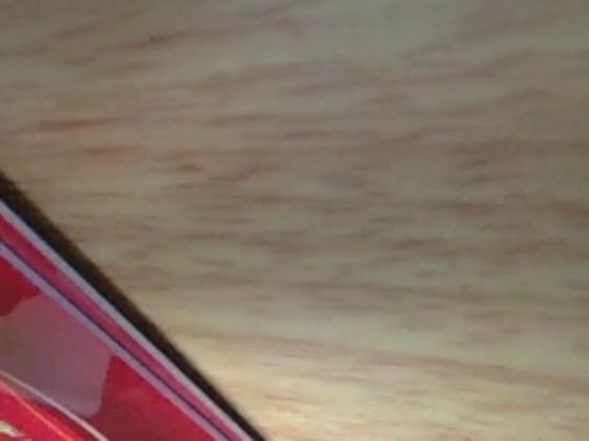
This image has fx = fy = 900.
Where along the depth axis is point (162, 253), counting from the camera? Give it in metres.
Approximately 0.060 m.
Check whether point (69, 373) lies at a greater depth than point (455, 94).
Yes.
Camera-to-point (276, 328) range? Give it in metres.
That's 0.064 m.
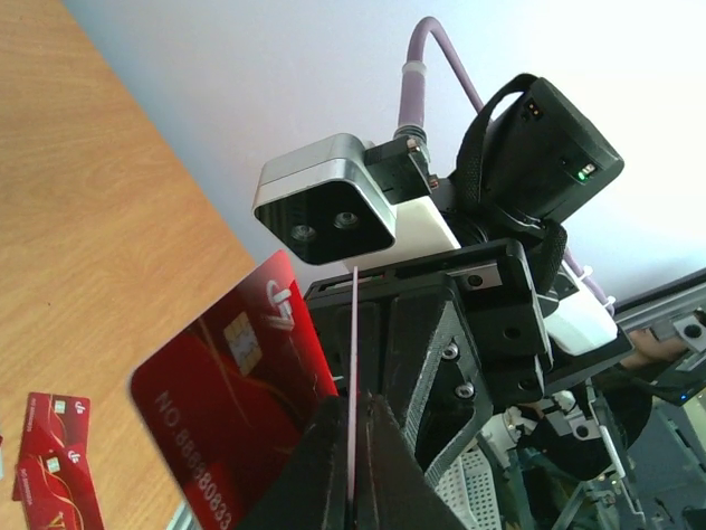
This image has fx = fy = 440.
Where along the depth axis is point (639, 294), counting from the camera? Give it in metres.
Approximately 0.753 m.
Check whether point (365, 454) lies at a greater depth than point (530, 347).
No.
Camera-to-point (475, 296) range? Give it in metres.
That's 0.181 m.
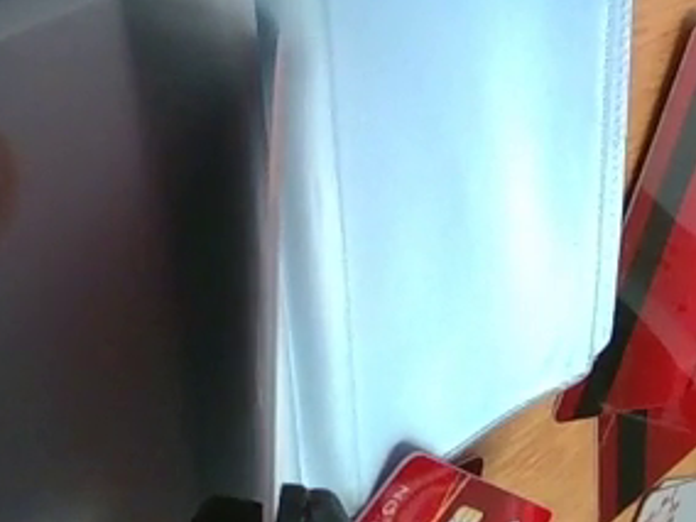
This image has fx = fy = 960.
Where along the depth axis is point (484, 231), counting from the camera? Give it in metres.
Approximately 0.142 m.
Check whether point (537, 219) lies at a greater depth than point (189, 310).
Yes.
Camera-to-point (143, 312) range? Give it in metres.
That's 0.102 m.
